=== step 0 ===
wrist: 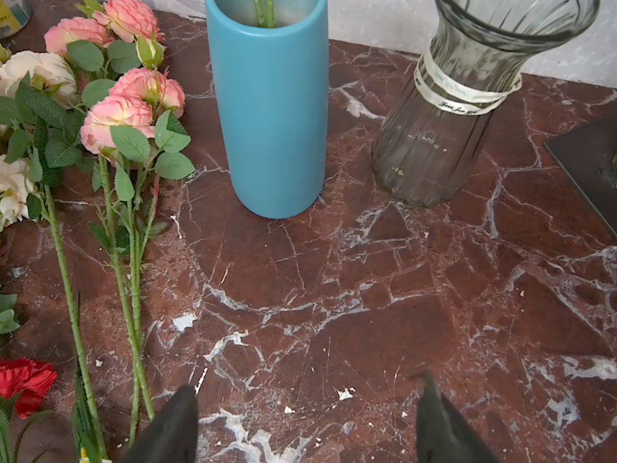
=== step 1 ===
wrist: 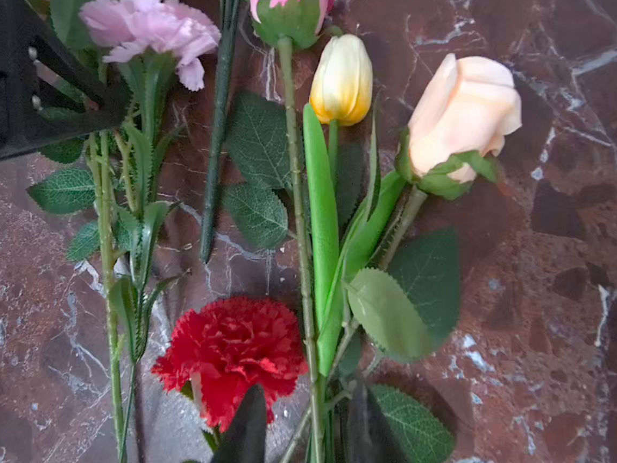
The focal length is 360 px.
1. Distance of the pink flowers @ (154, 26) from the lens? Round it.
18 cm
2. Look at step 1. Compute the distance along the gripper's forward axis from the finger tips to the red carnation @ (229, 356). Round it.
5 cm
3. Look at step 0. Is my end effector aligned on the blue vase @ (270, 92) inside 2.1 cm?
no
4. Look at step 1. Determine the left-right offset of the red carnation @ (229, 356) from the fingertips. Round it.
left by 3 cm
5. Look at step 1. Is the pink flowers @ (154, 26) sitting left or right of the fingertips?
left
